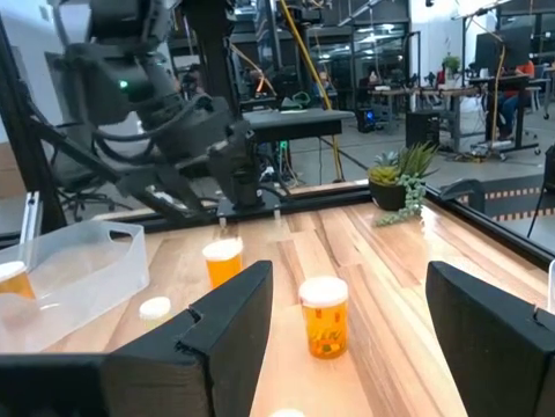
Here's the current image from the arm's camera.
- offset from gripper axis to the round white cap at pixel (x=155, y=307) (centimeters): 21.3 left, 21.8 down
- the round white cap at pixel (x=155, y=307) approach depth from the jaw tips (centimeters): 29.2
